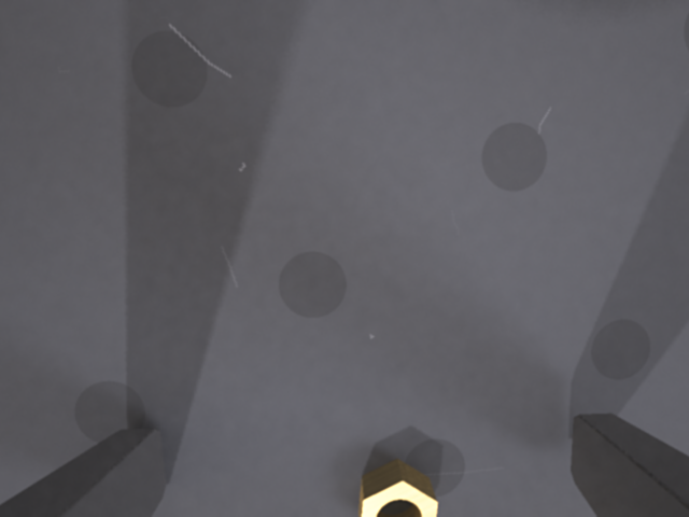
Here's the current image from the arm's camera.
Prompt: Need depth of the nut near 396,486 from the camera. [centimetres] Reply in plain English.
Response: Its depth is about 9 cm.

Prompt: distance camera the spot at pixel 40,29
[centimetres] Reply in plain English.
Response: The depth is 8 cm.

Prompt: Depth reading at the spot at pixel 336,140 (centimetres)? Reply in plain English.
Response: About 9 cm from the camera.

